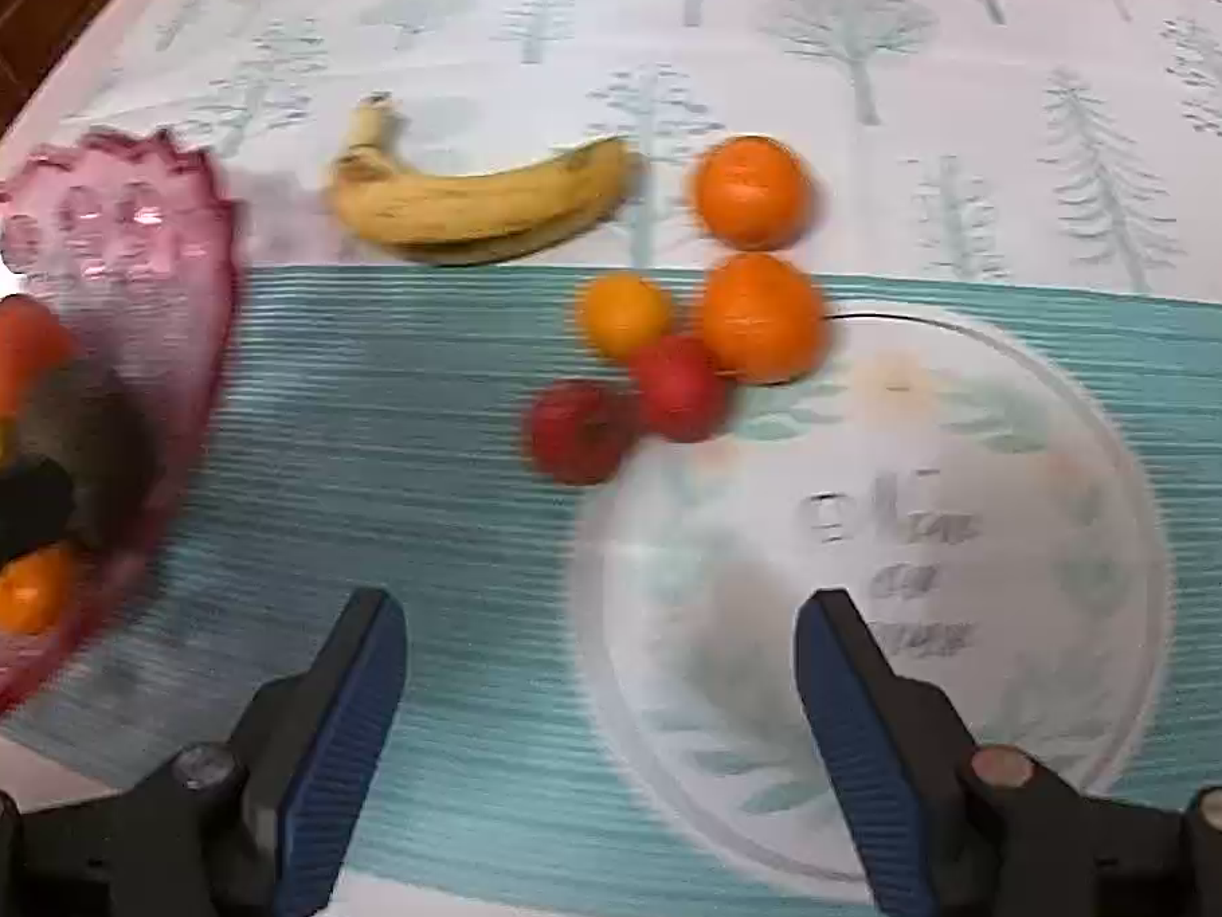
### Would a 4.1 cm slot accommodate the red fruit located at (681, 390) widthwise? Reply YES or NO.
YES.

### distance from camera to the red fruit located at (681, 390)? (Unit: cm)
25.6 cm.

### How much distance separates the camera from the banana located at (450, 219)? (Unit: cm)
30.9 cm.

